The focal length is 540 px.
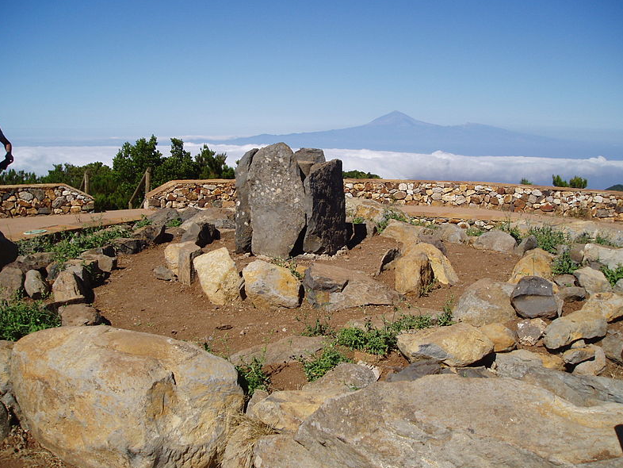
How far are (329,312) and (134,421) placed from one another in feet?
11.4

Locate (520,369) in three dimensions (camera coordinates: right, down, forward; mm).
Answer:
(2024, 1310, 5231)

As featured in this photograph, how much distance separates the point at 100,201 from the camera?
1630 centimetres

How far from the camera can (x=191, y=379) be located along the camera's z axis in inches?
166

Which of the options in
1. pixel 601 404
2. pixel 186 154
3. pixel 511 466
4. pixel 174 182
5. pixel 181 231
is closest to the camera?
pixel 511 466

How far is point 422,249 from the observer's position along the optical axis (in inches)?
326

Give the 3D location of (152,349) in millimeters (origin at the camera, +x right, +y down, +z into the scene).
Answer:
(-1286, 933, 4367)

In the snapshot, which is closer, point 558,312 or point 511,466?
point 511,466

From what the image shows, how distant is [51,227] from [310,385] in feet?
26.2

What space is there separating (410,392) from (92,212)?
12568 mm

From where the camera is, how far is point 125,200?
699 inches

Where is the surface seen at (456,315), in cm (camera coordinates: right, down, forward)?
(176, 98, 652)

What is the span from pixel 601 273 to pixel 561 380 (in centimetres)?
320

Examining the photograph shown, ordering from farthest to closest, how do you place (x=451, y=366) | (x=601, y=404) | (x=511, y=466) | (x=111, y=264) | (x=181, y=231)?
(x=181, y=231) > (x=111, y=264) > (x=451, y=366) > (x=601, y=404) > (x=511, y=466)

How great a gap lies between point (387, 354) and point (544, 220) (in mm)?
7951

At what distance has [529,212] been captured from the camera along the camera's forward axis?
579 inches

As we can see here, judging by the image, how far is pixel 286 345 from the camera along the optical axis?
231 inches

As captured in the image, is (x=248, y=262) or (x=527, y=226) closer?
(x=248, y=262)

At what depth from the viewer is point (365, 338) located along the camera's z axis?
5.88 meters

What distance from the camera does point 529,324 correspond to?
620 cm

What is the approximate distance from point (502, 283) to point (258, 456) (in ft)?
14.4

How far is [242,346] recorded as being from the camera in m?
6.17
